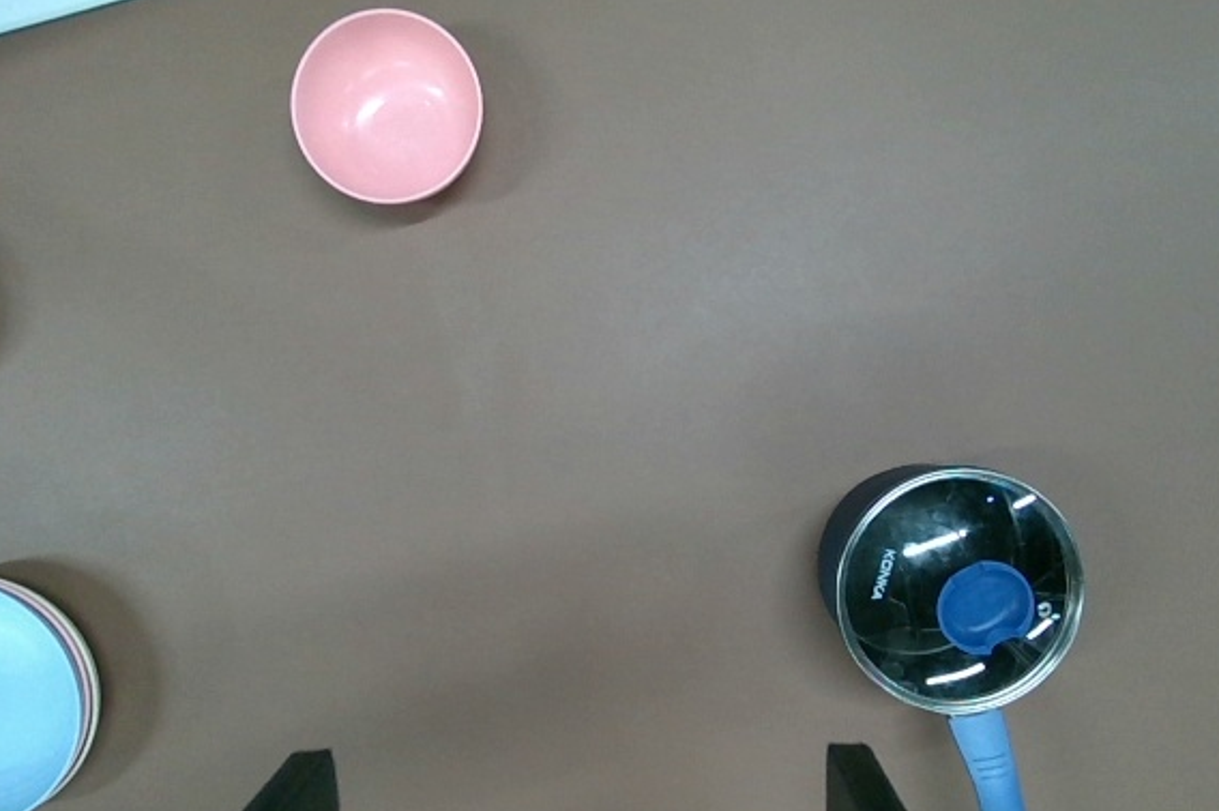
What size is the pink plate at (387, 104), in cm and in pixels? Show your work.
Real size ≈ 13.5 cm
Opposite edges: (387, 9), (387, 202)
Size in pixels = 202 - 9 = 193 px
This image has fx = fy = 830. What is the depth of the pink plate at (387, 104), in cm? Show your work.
Distance from the camera = focal length · real size / size in pixels = 830 · 13.5 / 193 = 58.1 cm
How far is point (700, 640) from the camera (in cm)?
65.5
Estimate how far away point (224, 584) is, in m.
0.660
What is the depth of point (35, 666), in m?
0.646
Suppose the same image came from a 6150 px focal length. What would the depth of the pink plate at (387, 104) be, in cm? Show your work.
Distance from the camera = focal length · real size / size in pixels = 6150 · 13.5 / 193 = 430.2 cm
